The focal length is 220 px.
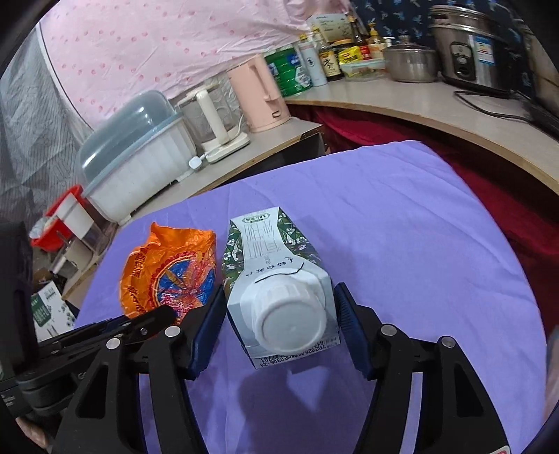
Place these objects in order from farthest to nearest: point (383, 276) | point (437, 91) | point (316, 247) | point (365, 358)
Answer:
1. point (437, 91)
2. point (316, 247)
3. point (383, 276)
4. point (365, 358)

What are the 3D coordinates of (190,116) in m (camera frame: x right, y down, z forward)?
(-0.269, -0.355, 0.537)

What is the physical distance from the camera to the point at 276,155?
519 mm

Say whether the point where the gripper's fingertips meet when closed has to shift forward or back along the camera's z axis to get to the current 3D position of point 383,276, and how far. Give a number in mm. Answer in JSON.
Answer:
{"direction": "forward", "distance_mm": 30}

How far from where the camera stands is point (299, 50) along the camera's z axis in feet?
1.911

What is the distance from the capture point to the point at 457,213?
0.165m

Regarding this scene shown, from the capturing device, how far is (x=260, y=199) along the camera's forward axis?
29.2cm

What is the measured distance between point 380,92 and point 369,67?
202mm

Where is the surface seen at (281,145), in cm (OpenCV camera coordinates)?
(0.2, -22.3, 50.6)

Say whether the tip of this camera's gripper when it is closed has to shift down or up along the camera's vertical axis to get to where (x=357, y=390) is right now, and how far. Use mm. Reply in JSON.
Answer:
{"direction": "down", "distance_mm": 65}

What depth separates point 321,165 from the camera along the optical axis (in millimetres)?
300

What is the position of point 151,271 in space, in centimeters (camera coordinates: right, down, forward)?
(-11.8, 3.3, 17.1)

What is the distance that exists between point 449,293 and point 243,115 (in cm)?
71.8

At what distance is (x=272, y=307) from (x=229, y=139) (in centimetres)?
60.7

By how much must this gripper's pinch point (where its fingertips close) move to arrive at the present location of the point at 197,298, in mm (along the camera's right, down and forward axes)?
(-73, 18, 42)

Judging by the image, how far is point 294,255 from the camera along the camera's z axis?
116 millimetres

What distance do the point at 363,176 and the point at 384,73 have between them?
0.588 m

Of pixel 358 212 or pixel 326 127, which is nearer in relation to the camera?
pixel 358 212

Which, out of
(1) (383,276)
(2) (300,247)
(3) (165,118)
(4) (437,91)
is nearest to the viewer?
(2) (300,247)

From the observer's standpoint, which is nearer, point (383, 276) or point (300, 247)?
point (300, 247)

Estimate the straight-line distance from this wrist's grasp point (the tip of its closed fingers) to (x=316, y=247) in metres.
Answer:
0.085

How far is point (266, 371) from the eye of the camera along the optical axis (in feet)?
0.451

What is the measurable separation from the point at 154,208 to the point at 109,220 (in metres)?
0.206

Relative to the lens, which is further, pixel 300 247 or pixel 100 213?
pixel 100 213

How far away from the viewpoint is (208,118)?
19.48 inches

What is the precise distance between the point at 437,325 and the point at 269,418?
0.135 m

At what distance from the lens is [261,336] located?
8.1 cm
